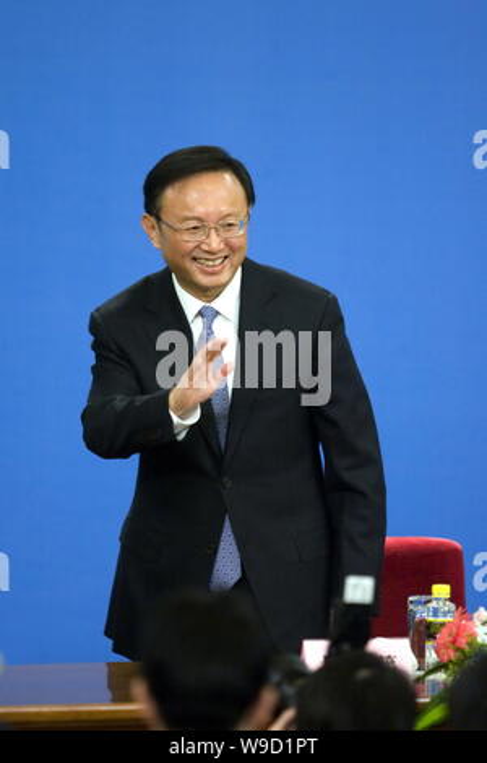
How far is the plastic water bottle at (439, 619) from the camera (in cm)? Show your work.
Opposite edges: (449, 584), (426, 668)
Physical span ≈ 15.2 cm
Span in the image = √((449 − 426)² + (668 − 584)²) = 87 px
Focal length ≈ 6130 px
Depth = focal length × physical span ÷ span in the image = 6130 × 15.2 ÷ 87 = 1071.0 cm
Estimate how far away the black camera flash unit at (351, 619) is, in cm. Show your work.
Opposite edges: (356, 575), (348, 649)
Physical span ≈ 11.7 cm
Span in the image = √((356 − 348)² + (649 − 575)²) = 74 px
Depth = focal length × physical span ÷ span in the image = 6130 × 11.7 ÷ 74 = 969.2 cm
